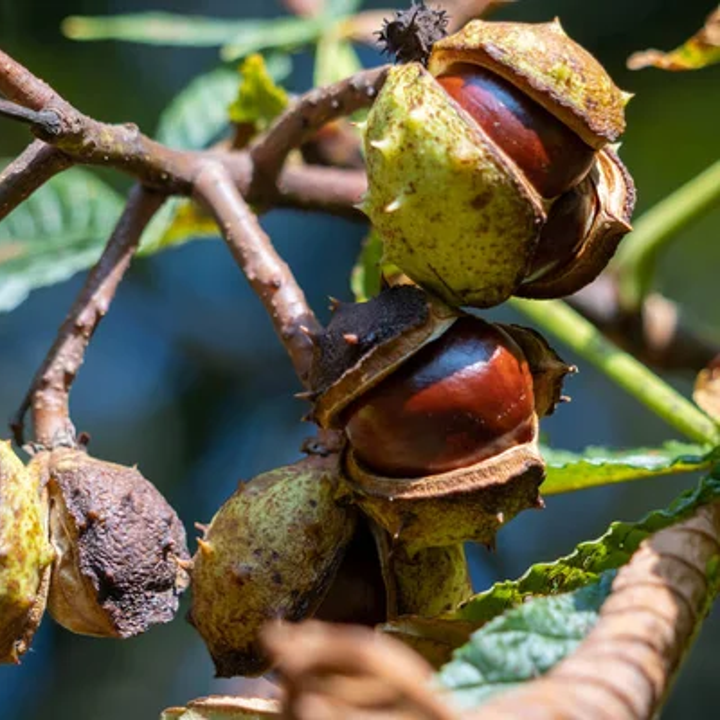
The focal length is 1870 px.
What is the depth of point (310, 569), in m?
0.317
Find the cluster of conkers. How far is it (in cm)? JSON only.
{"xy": [427, 360], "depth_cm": 31.0}
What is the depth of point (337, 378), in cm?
31.4
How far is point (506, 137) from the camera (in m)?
0.309
